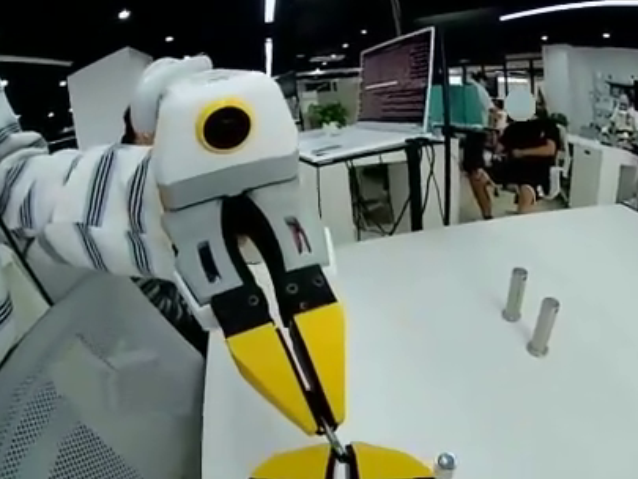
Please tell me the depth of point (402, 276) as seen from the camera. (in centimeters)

Around 48.3 centimeters.

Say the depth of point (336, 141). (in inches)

Around 30.4 inches.

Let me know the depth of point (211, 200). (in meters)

Around 0.172 meters.

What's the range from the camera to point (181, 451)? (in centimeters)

Around 26.4 centimeters.

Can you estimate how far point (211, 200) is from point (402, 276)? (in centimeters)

Around 36.8 centimeters.

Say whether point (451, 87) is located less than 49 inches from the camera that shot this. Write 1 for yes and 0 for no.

0

